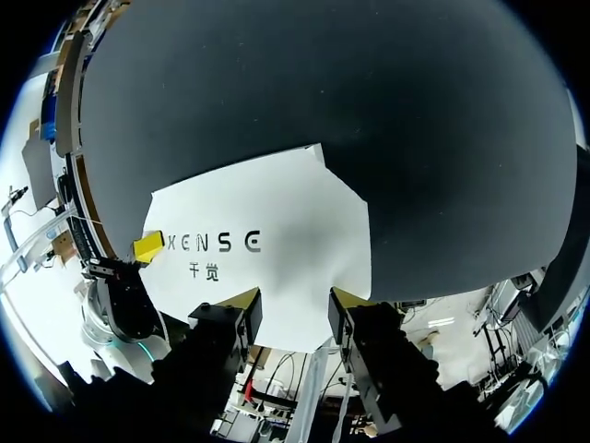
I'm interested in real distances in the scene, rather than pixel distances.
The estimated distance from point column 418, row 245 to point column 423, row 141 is 104 millimetres.
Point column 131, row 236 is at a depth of 319 millimetres.
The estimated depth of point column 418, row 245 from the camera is 173 millimetres.
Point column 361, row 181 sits 163 millimetres from the camera.
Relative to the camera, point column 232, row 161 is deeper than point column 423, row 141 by 54 millimetres.
